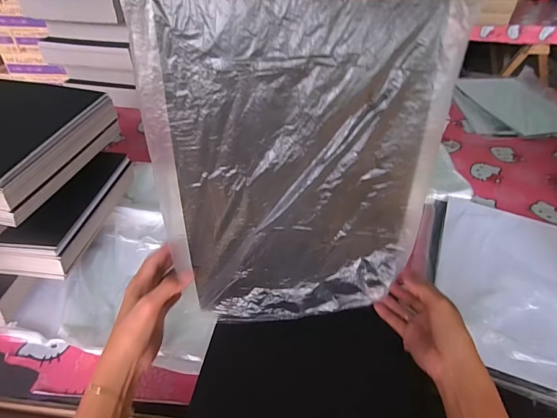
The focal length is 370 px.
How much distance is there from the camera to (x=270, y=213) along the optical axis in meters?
0.409

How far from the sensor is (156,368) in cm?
50.1

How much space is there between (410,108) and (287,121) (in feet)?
0.391

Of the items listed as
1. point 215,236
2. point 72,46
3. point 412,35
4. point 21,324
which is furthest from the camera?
point 72,46

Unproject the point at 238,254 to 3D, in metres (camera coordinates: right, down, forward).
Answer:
(-0.048, 0.055, 0.446)

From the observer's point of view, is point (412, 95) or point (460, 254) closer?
point (412, 95)

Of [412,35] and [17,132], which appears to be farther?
[17,132]

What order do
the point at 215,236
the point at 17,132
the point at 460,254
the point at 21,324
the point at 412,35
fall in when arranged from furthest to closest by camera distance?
the point at 17,132 > the point at 460,254 > the point at 21,324 > the point at 215,236 > the point at 412,35

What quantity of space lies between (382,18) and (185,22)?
6.63 inches

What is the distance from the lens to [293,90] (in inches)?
13.78

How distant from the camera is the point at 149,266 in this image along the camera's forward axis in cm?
45.7

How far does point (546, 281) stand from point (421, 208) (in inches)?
15.80

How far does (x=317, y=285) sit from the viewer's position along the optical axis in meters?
0.473

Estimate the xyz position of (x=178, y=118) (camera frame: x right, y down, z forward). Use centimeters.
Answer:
(-9.4, -8.6, 35.7)

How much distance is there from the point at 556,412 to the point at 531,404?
1.25 inches

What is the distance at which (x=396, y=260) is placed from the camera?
44.4cm

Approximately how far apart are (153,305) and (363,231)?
253mm

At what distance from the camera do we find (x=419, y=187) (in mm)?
407

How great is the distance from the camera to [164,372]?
500mm

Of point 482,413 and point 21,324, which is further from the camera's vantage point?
point 21,324

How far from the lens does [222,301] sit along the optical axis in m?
0.483

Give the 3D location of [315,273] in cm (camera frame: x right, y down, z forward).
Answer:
(4.7, 8.2, 46.9)

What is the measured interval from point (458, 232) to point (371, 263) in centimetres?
36.9
